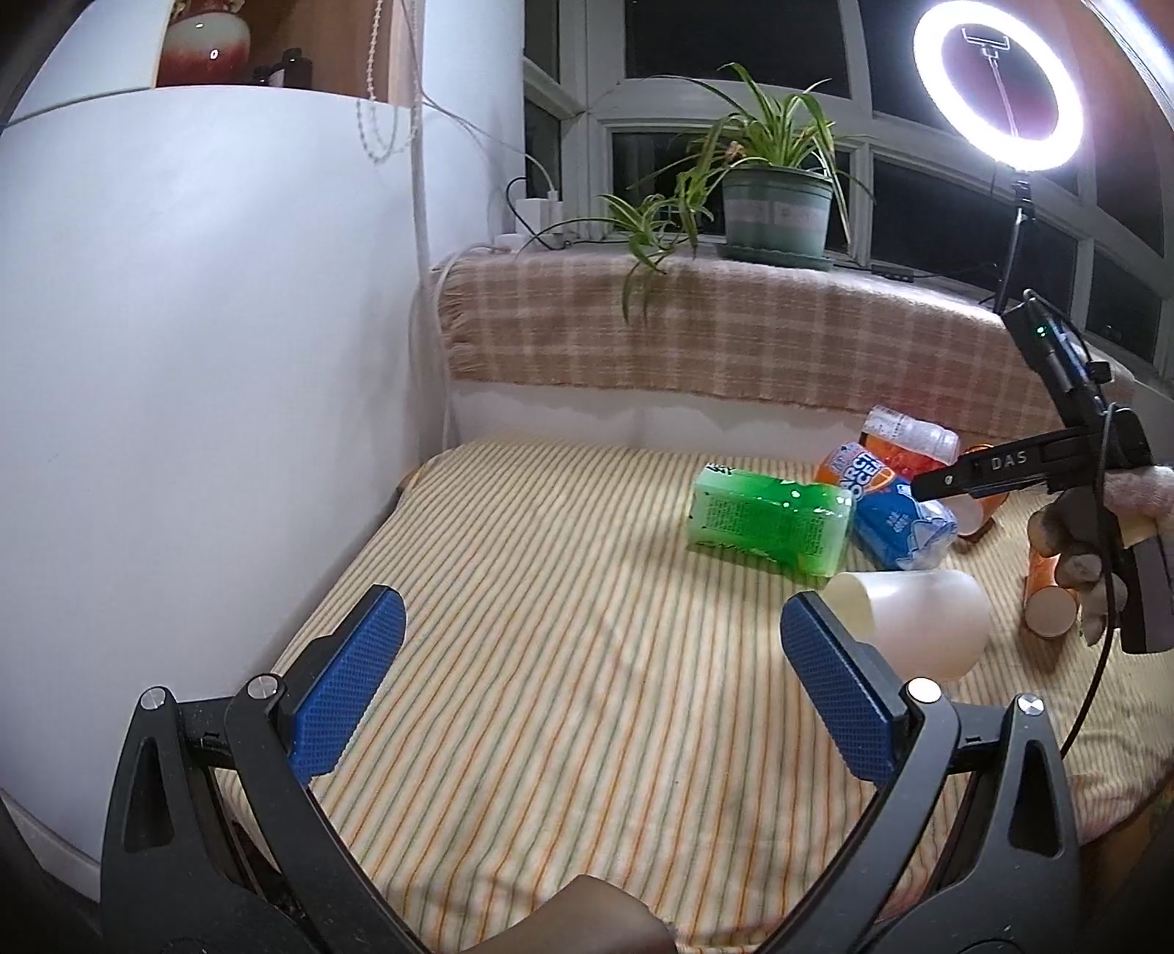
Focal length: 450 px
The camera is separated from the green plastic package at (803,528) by 278 millimetres.
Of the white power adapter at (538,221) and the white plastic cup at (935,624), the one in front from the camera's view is the white plastic cup.
